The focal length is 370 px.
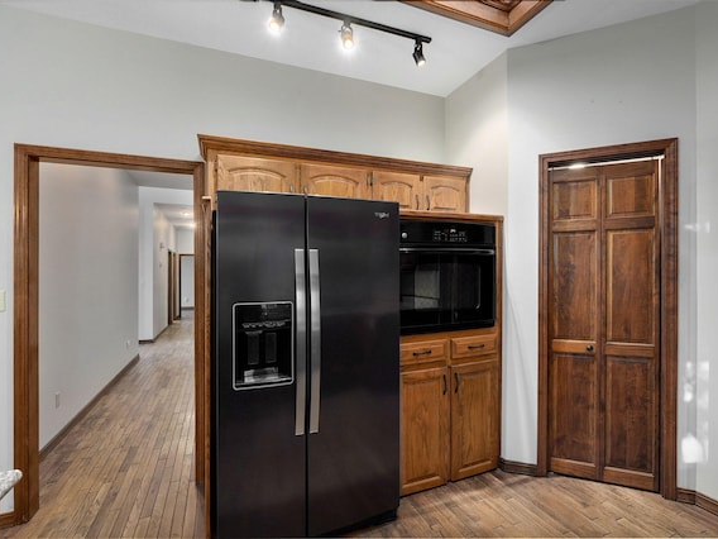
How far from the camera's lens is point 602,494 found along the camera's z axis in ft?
7.57

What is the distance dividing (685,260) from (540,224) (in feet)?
2.80

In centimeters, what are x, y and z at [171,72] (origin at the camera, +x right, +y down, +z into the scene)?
(-126, -133, 254)

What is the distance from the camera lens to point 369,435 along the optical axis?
2024 millimetres

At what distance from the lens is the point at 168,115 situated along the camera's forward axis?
8.27ft

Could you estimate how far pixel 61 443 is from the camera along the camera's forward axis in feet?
10.5

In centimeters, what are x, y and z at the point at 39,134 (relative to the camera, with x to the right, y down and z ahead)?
(-189, -80, 226)

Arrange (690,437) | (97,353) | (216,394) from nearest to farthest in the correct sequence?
1. (216,394)
2. (690,437)
3. (97,353)

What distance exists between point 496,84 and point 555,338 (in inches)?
76.2

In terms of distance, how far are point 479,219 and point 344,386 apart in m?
1.48

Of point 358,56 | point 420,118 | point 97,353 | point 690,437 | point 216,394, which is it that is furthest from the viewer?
point 97,353

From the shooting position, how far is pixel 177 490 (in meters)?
2.52

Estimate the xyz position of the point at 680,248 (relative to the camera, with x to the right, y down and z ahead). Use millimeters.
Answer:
(1992, -129, 2211)

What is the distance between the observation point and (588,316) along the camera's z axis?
2.49 m

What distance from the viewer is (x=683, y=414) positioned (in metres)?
2.19

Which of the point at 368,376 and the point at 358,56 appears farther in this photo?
the point at 358,56

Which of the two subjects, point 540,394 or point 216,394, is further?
point 540,394

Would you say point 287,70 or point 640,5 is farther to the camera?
point 287,70

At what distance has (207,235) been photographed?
2.19 m

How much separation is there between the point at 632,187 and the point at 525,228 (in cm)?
70

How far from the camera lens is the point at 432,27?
2.36 meters

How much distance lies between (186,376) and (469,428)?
13.6 ft

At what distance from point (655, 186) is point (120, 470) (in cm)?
420
